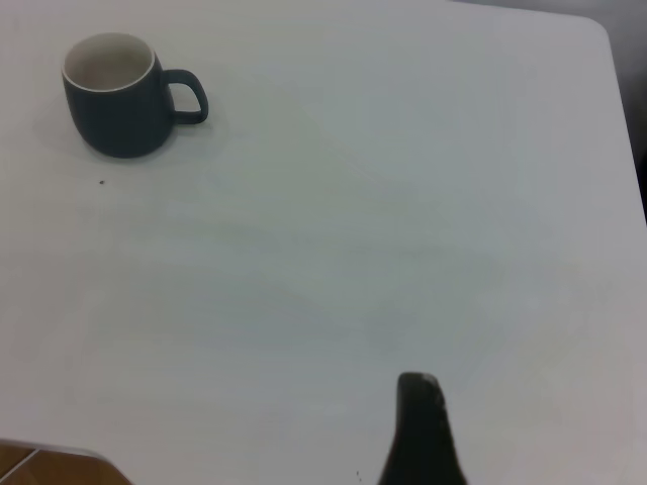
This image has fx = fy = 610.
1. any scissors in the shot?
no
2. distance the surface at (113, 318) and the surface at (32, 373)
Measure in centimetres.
It comes to 7.3 centimetres.
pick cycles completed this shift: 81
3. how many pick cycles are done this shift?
81 pick cycles have been completed this shift.
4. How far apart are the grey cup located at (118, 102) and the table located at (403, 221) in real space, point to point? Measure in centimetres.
The distance is about 27.8 centimetres.
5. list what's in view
dark mug, white tabletop, black gripper finger, brown object at the corner
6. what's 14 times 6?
84
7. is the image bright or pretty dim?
fairly dim, soft light
